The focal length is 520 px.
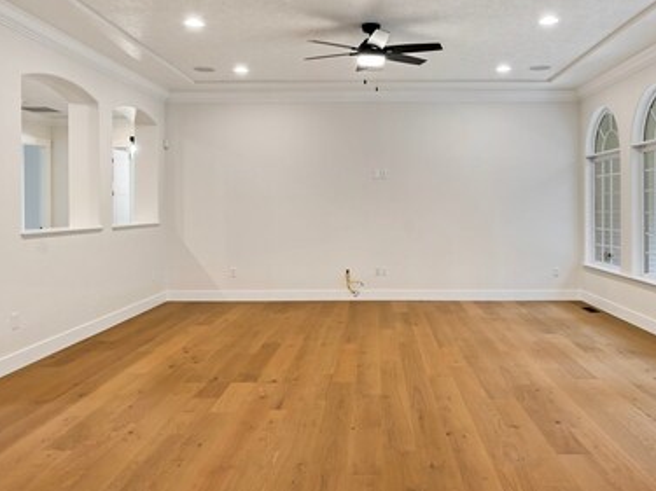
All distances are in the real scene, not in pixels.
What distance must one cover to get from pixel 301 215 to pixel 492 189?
2654mm

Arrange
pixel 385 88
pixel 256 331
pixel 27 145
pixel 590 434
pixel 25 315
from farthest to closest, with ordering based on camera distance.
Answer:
1. pixel 27 145
2. pixel 385 88
3. pixel 256 331
4. pixel 25 315
5. pixel 590 434

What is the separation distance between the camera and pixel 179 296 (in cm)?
742

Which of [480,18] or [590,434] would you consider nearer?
[590,434]

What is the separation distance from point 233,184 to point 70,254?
253 cm

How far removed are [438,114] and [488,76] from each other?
3.20 feet

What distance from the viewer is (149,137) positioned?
7112 mm

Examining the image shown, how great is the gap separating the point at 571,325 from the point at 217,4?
4.70 m

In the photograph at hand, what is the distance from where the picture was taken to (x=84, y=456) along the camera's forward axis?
294 centimetres

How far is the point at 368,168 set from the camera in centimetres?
711

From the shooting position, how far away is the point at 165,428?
3.25 metres

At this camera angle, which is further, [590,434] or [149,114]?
[149,114]

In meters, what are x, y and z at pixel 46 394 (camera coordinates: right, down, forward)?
(-1.94, 1.02, 3.92)

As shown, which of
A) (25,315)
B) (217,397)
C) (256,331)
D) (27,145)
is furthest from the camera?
(27,145)

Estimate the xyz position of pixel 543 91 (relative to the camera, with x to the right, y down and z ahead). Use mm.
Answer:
(2944, -2100, 6699)

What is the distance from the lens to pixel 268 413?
342 cm

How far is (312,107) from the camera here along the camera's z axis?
23.3 ft

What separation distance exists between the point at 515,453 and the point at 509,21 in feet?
11.3

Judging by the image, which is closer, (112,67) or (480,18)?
(480,18)

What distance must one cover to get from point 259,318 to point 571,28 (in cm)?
449

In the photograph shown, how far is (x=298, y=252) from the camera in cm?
726

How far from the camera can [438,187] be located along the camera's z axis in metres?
7.02

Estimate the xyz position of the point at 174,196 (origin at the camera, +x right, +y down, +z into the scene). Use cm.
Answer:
(-208, -69, 733)
